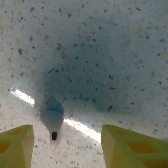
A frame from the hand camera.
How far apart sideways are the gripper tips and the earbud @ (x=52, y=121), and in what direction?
1 cm to the left
